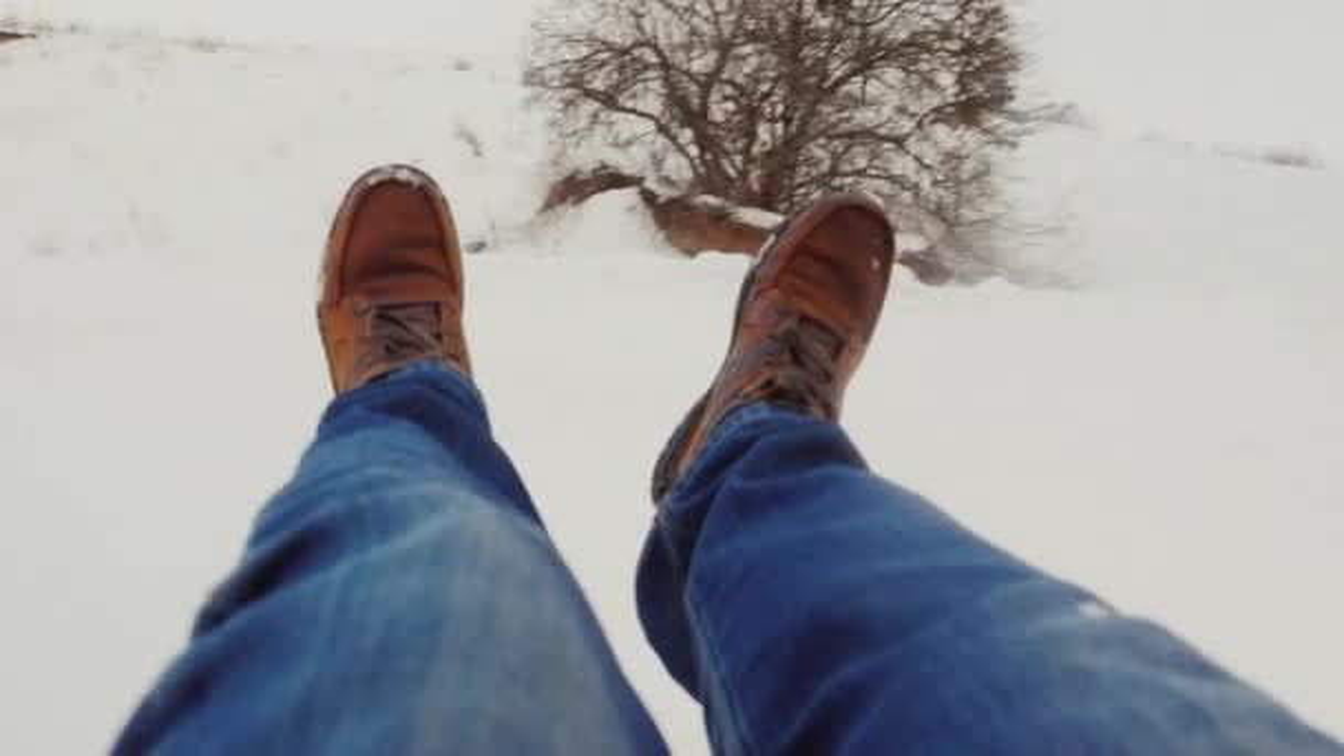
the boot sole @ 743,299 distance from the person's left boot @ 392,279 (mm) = 245
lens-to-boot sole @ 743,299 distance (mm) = 662
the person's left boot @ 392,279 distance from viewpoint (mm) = 651
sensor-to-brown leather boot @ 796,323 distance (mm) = 616
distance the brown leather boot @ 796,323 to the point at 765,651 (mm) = 299
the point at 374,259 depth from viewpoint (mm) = 658
